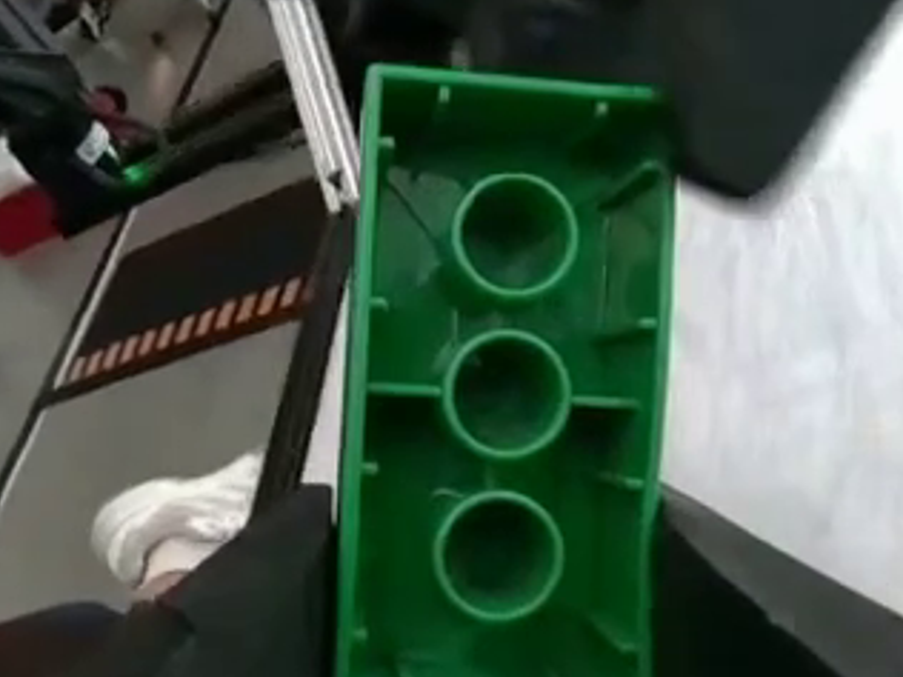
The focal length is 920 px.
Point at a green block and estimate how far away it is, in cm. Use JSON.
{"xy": [507, 358], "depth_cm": 10.0}
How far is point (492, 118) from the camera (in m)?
0.10
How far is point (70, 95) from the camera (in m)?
0.61
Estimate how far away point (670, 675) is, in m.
0.09
